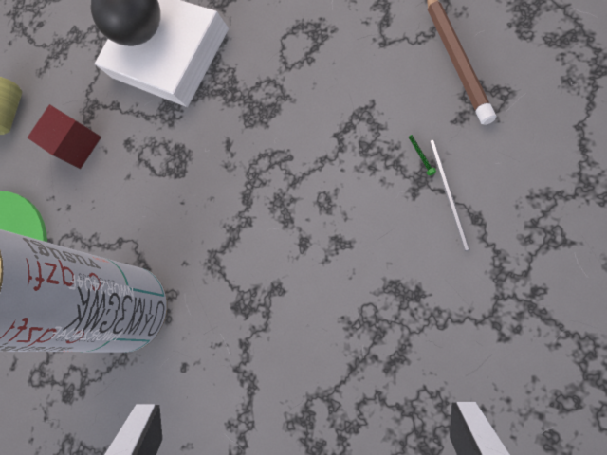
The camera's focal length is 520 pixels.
Prompt: Tell me whether the cube @ (x=64, y=136) is left or right of the end effector.
Response: left

Prompt: Distance of the bolt from the lens?
Response: 29.9 centimeters

Prompt: Which of the box @ (x=169, y=52) or the driver bit is nearest the gripper's fingertips?
Response: the driver bit

Prompt: Is the can located at the right of the gripper, in this picture?
Response: nope

Prompt: offset fingertips→the ball, gripper frame, all three axes
Response: left 10.9 centimeters, up 13.6 centimeters, forward 20.8 centimeters

Prompt: Can you tell me the distance from the gripper's fingers to the pencil?
Response: 23.1 centimeters

